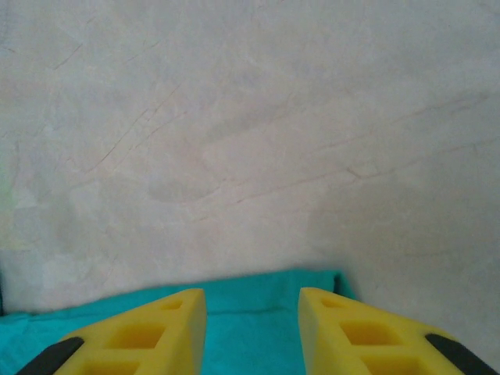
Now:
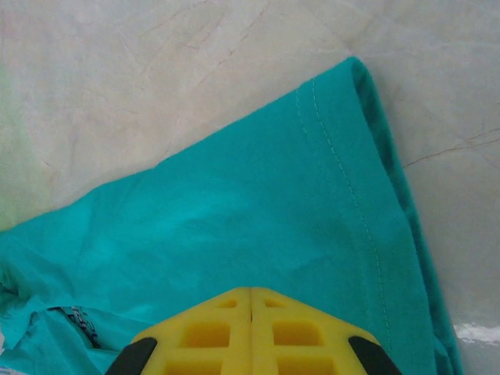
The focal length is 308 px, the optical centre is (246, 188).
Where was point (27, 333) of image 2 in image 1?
out of view
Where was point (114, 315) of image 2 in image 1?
out of view
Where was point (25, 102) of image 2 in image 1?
[32, 242]
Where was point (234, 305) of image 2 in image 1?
on the gripper
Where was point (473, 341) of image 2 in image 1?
out of view
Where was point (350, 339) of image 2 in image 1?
on the gripper
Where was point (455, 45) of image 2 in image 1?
out of view
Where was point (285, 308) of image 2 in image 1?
on the gripper
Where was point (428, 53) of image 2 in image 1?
out of view
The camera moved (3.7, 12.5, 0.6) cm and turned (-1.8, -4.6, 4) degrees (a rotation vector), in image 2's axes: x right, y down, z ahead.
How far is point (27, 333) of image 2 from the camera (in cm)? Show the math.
In image 1: out of view, so can't triangulate
Depth by eye ≈ 35.6 cm
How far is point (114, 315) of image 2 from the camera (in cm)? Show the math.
In image 1: out of view, so can't triangulate
Depth by eye ≈ 23.3 cm
